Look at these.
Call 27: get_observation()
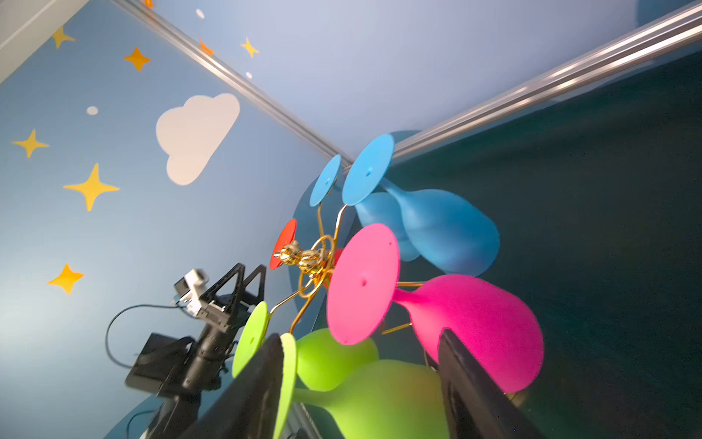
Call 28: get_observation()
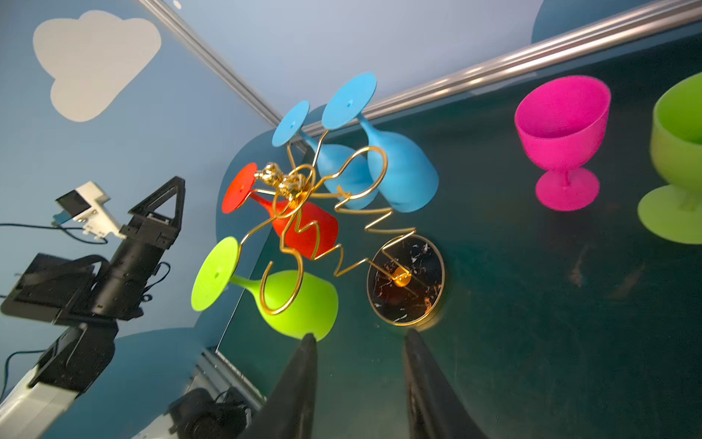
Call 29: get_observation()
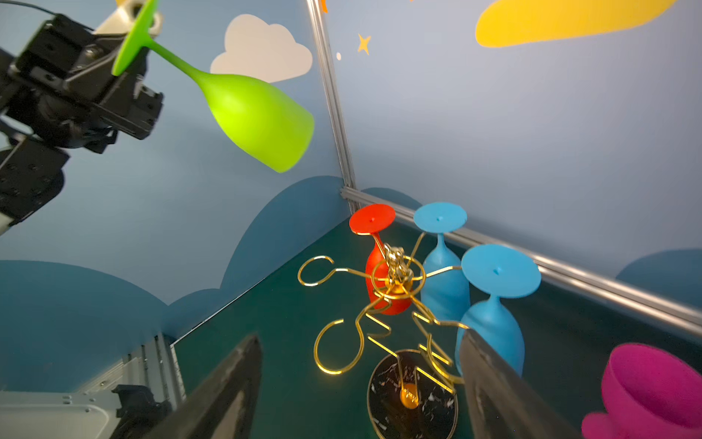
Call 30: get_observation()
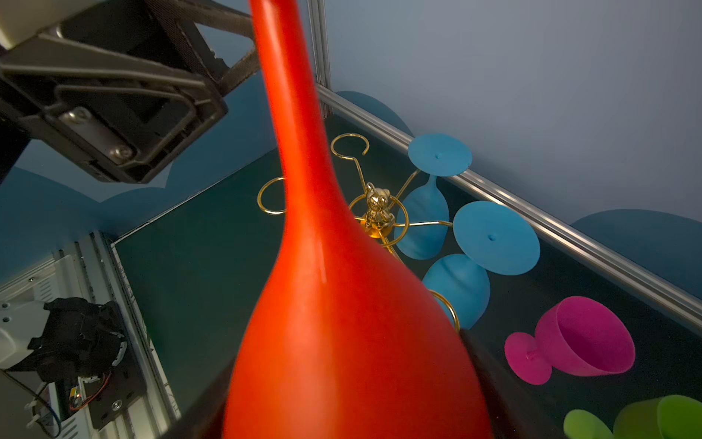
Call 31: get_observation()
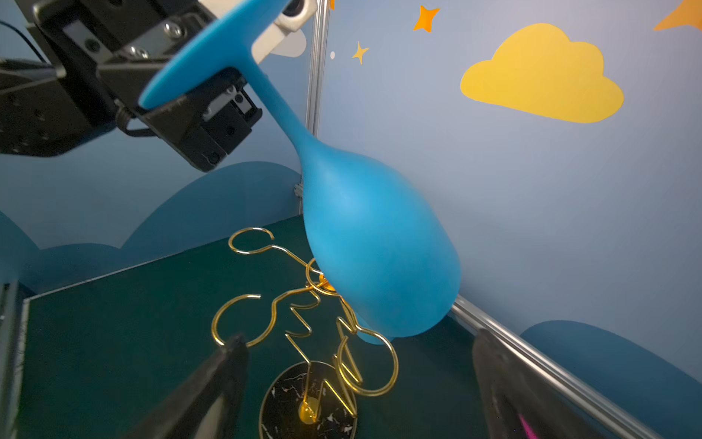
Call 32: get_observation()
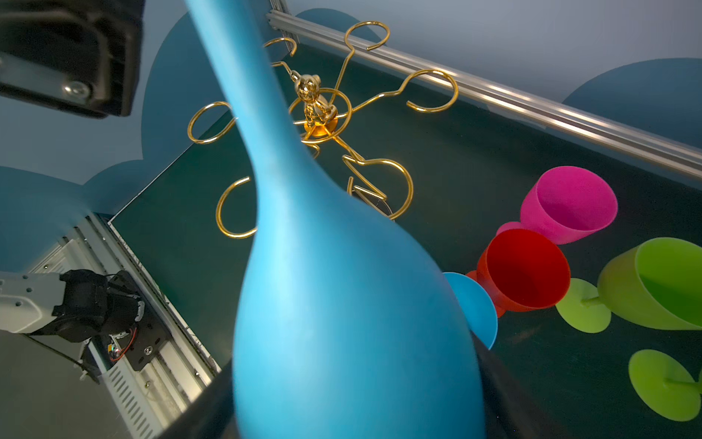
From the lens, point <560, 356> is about 37.6cm away.
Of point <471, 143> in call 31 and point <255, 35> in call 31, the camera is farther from point <471, 143> in call 31.
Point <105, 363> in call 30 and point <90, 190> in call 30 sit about 37.4cm from each other.
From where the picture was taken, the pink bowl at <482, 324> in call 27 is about 19.2cm away.
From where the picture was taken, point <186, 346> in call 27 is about 44.8cm away.
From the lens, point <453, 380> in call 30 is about 5.5cm away.
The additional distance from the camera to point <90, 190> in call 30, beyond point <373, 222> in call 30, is 32.9cm.
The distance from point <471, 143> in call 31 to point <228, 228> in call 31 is 75.0cm.
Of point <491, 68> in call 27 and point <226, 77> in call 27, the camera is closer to point <491, 68> in call 27.
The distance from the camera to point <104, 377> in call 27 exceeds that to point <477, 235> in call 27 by 39.2cm.
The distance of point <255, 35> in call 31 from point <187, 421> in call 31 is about 11.2cm.
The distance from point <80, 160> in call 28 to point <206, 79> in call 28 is 37.0cm.
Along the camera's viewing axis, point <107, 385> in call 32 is 47.6cm out.
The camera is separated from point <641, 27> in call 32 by 33.4cm.
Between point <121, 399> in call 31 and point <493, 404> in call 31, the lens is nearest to point <493, 404> in call 31.
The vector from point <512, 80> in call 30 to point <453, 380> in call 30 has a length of 55.2cm.
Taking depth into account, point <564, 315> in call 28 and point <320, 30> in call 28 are 67.4cm apart.
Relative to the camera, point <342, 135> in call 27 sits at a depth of 83.5cm.
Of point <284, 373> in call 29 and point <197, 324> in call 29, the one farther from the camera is point <197, 324> in call 29.
